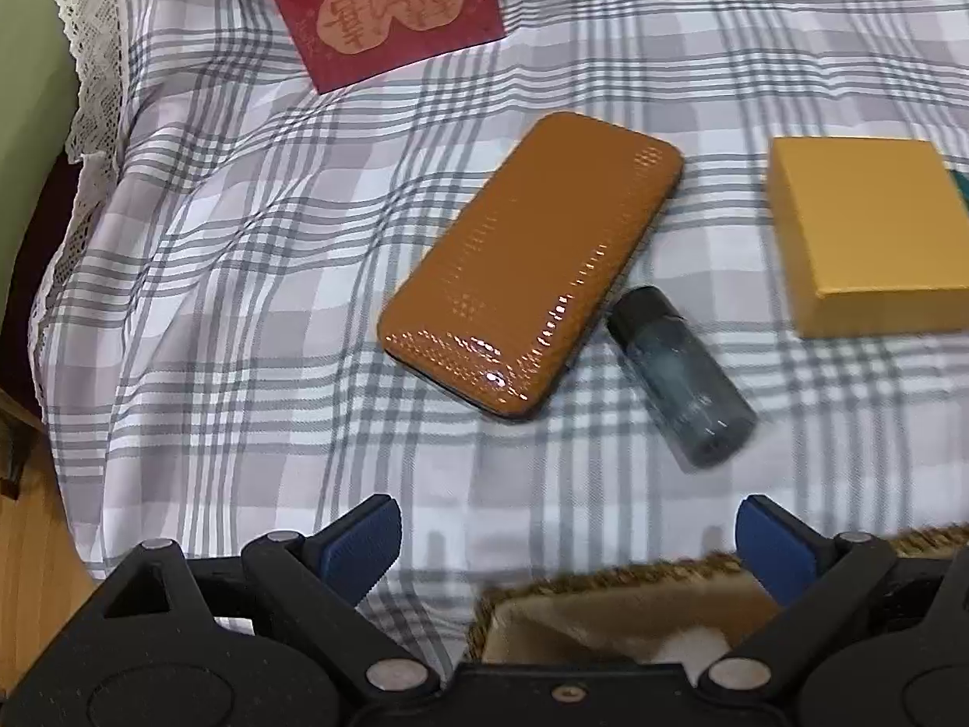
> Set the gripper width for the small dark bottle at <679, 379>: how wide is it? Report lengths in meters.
About 0.027 meters across.
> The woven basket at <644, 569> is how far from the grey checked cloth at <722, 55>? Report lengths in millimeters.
I get 291 millimeters.
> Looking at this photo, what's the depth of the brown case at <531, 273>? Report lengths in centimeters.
Somewhere near 23.1 centimeters.
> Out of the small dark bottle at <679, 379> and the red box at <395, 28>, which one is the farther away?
The red box lies farther out.
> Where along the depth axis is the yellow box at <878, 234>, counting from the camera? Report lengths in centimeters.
Its depth is about 20.1 centimeters.
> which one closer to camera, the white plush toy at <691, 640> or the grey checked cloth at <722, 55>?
Closer: the white plush toy
